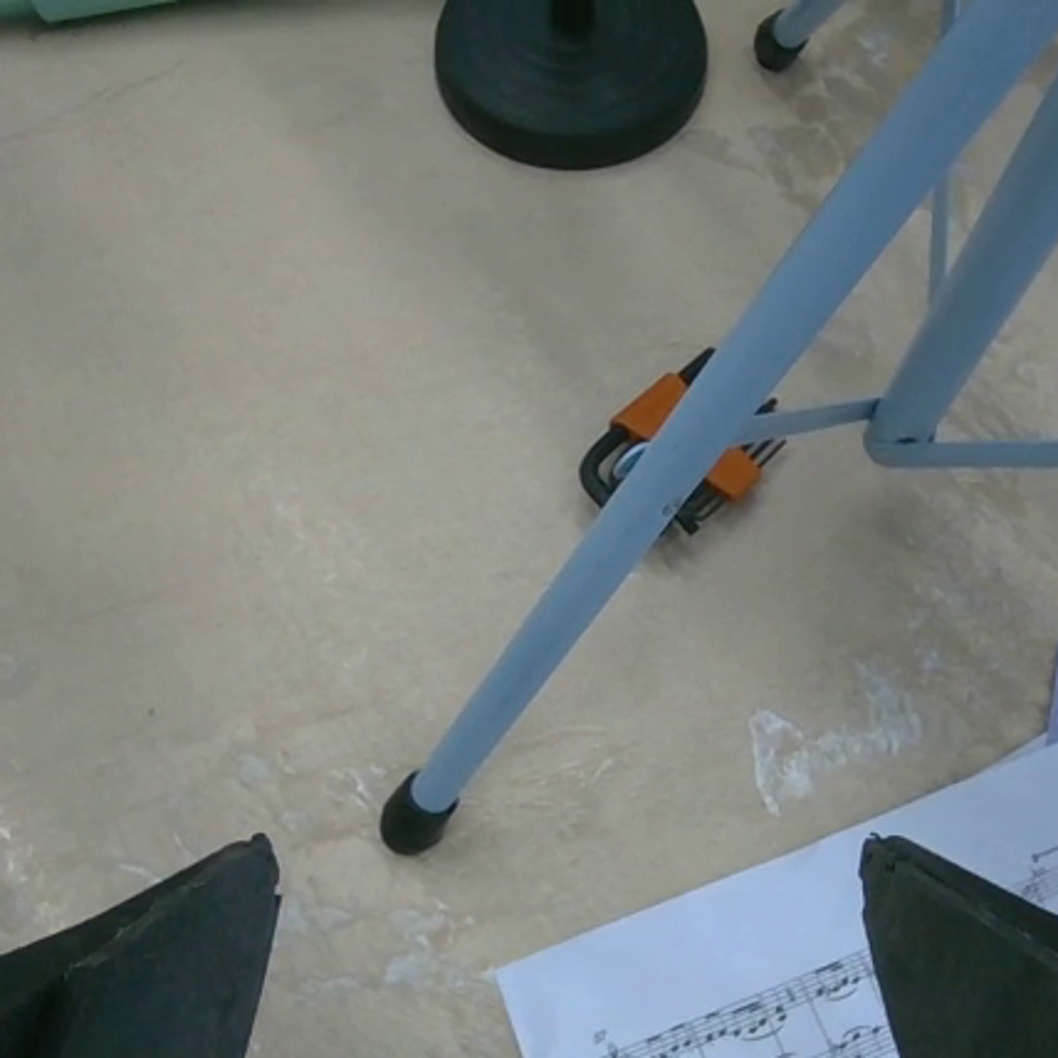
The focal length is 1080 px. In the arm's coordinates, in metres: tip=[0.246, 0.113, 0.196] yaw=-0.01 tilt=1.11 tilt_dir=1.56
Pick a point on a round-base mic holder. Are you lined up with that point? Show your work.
Round-base mic holder: at (569, 75)
Where the gripper would land, going straight down: (561, 957)
Gap right in the picture ≈ 0.003 m
Gap up in the picture ≈ 0.322 m
Picture right, in the arm's axes = (cos(yaw), sin(yaw)) = (cos(-0.01), sin(-0.01)) = (1.000, -0.010)
Picture up, in the arm's axes = (-sin(yaw), cos(yaw)) = (0.010, 1.000)
Move = gap right · picture right + gap up · picture up = 0.003 · (1.000, -0.010) + 0.322 · (0.010, 1.000) = (0.006, 0.322) m
Target = tip + move = (0.246, 0.113) + (0.006, 0.322) = (0.252, 0.435) m
Distance to move = √(0.006² + 0.322²) = 0.322 m
Lined up (within 0.02 m)? 0.322 ≥ 0.02, so no
